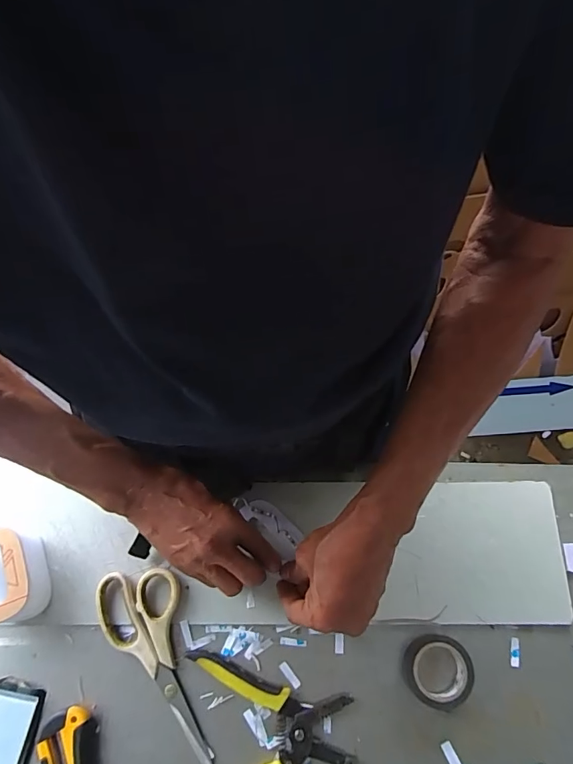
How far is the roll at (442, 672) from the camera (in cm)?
40.8
